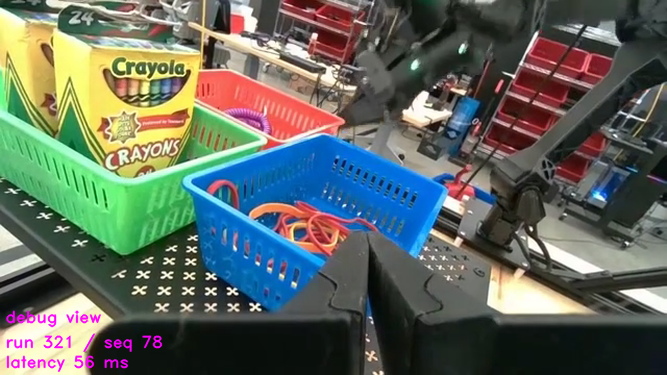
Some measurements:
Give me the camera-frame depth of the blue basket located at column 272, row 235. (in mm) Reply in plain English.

I'd estimate 144mm.

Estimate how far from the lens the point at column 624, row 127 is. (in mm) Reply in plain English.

Around 3340mm.

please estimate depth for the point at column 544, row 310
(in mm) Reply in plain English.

It's roughly 489mm from the lens.

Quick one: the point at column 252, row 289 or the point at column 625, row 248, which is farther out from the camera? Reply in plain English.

The point at column 625, row 248 is more distant.

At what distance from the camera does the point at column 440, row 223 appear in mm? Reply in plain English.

Maybe 612mm.

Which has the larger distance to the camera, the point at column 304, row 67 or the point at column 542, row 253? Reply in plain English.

The farther one is the point at column 304, row 67.

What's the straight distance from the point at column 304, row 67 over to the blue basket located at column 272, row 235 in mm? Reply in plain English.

They're about 2033mm apart.

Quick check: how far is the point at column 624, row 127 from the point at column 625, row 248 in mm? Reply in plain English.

Around 1216mm.

